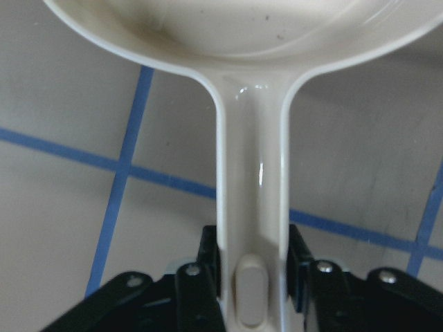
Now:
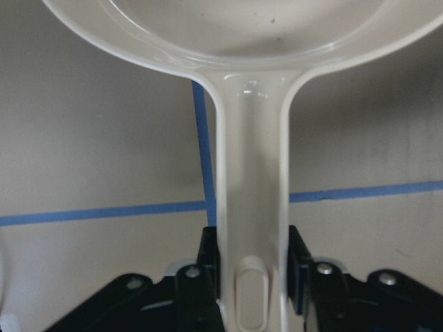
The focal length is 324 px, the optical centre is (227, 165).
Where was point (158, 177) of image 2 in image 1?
[78, 114]
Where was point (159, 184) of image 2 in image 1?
[75, 123]
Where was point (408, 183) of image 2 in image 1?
[360, 229]
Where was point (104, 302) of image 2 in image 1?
on the gripper
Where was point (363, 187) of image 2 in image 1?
[306, 215]
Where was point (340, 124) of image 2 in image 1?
[302, 130]
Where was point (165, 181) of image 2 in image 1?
[83, 122]
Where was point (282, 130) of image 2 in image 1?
moved
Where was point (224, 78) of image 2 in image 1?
moved
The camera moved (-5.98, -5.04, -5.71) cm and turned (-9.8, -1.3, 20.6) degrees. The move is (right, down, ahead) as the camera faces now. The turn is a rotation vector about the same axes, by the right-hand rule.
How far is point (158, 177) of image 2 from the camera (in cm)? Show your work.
Match in image 1: (78, 114)
Lens distortion: small
Corrected for the turn = (78, 114) rotated by (9.8, 1.3, -20.6) degrees = (64, 114)
Shift in x = 64 − 158 = -94 px
Pixels from centre = 64 − 227 = -163 px
Depth = (focal length × move right − pixels from centre × move ahead) / shift = (324 × (-5.98) − (-163) × (-5.71)) / (-94) = (-1937.52 − 930.73) / (-94) = -2868.25 / (-94) = 30.5 cm
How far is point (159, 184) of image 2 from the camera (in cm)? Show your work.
Match in image 1: (75, 123)
Lens distortion: small
Corrected for the turn = (75, 123) rotated by (9.8, 1.3, -20.6) degrees = (65, 123)
Shift in x = 65 − 159 = -94 px
Pixels from centre = 65 − 227 = -162 px
Depth = (focal length × move right − pixels from centre × move ahead) / shift = (324 × (-5.98) − (-162) × (-5.71)) / (-94) = (-1937.52 − 925.02) / (-94) = -2862.54 / (-94) = 30.5 cm
